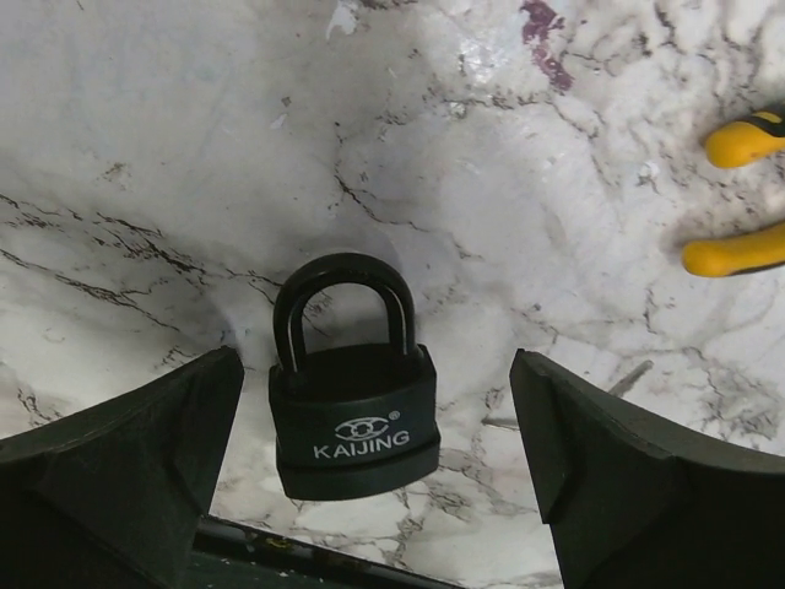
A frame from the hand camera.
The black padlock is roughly 0.052 m across.
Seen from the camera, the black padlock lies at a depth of 0.147 m.
